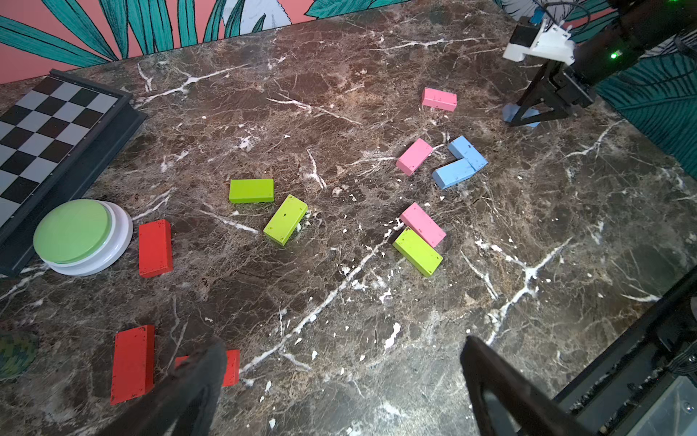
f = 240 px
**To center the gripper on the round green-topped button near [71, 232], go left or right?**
Left.

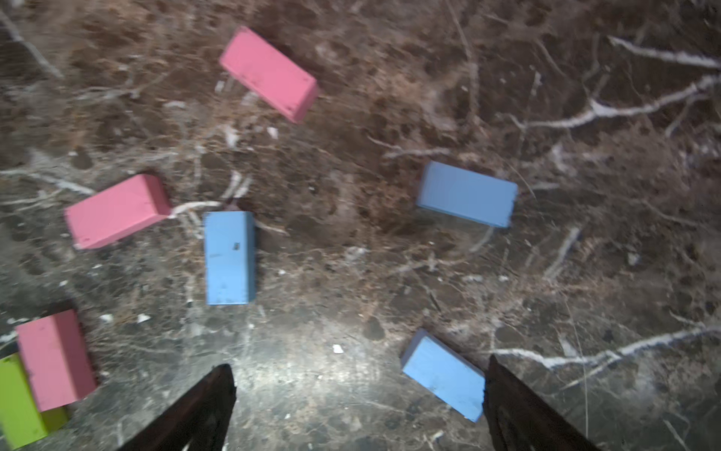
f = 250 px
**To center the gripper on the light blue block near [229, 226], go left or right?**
Left.

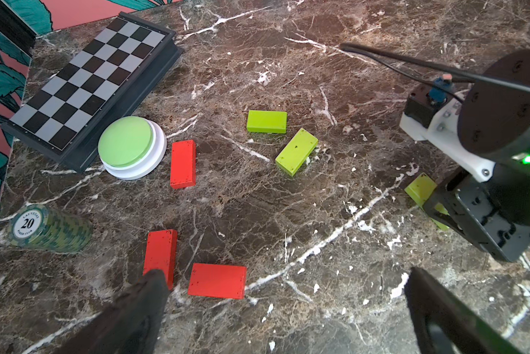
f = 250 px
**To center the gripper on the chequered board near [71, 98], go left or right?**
Left.

